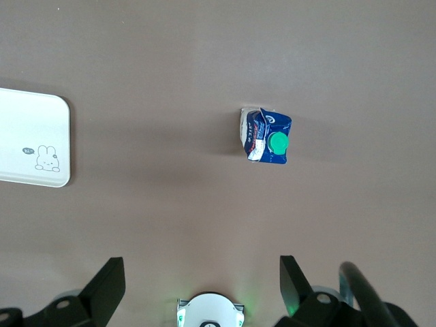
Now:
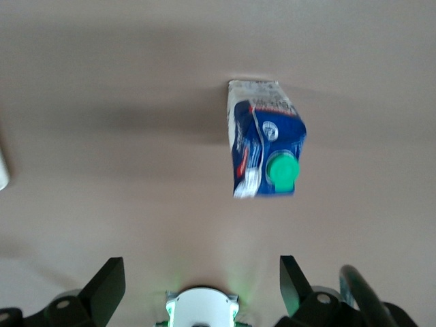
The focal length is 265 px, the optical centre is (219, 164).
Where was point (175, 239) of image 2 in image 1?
[192, 240]
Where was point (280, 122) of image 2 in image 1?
[276, 116]
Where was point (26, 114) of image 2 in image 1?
[97, 127]
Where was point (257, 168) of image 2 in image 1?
[262, 140]
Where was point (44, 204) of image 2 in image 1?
[90, 202]
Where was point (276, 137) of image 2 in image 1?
[273, 122]
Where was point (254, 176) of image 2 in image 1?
[261, 144]
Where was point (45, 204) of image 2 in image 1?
[91, 203]
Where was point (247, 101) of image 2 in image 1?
[255, 111]
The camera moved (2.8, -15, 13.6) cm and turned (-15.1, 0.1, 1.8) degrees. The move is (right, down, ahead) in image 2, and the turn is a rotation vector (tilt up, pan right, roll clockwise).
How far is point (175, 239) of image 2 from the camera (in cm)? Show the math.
Match in image 1: (192, 240)
Lens distortion: small
Without the rotation = (192, 240) rotated by (15.1, -0.1, -1.8) degrees = (194, 169)
Disparity in y = 169 - 239 = -70 px
Pixels from centre = 169 - 164 = 5 px
Depth = (focal length * move down - pixels from centre * move ahead) / disparity = (265 * (-15) - 5 * 13.6) / (-70) = (-3975 - 68) / (-70) = -4043 / (-70) = 57.8 cm
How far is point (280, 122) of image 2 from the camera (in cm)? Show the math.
Match in image 1: (276, 116)
Lens distortion: small
Without the rotation = (276, 116) rotated by (15.1, -0.1, -1.8) degrees = (278, 36)
Disparity in y = 36 - 122 = -86 px
Pixels from centre = 36 - 164 = -128 px
Depth = (focal length * move down - pixels from centre * move ahead) / disparity = (265 * (-15) - (-128) * 13.6) / (-86) = (-3975 - (-1740.8)) / (-86) = -2234.2 / (-86) = 26.0 cm
